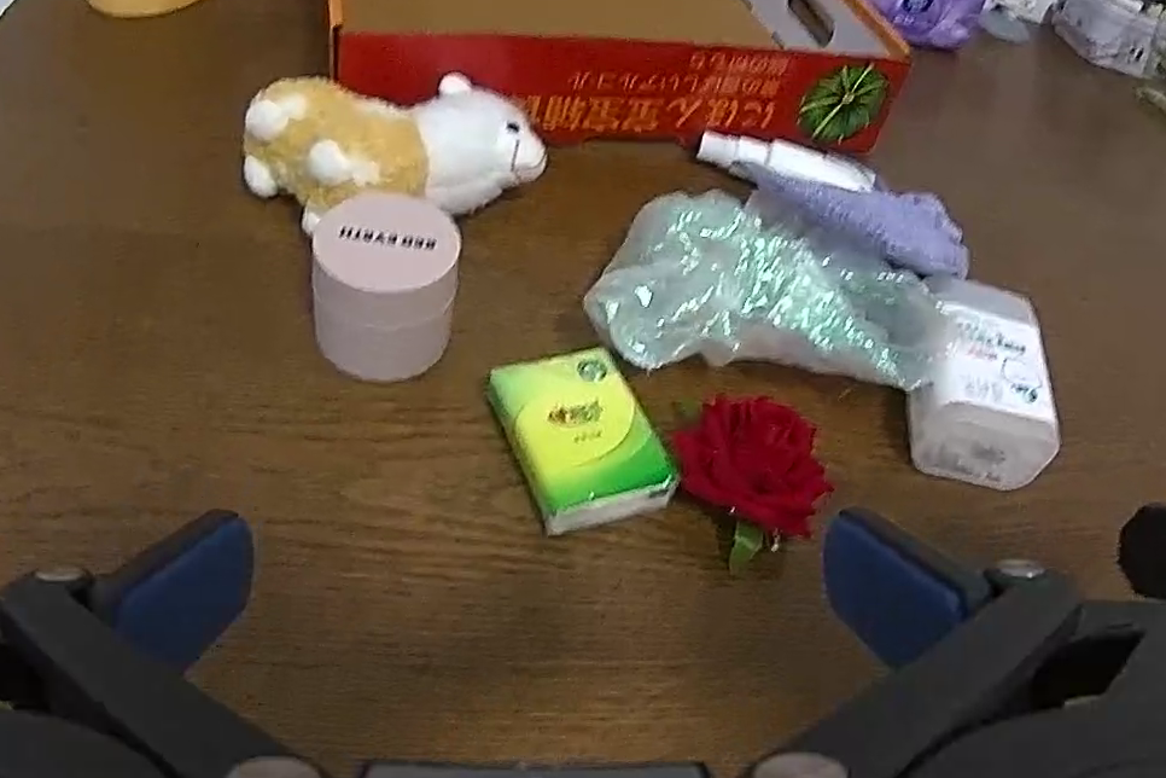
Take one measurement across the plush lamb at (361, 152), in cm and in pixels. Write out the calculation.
Actual span ≈ 13.9 cm
Edge pixels: (245, 156), (545, 148)
Span in the image = √((545 - 245)² + (156 - 148)²) = 300 px
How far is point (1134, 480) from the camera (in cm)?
36.8
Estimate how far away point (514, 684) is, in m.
0.267
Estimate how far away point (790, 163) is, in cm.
46.3
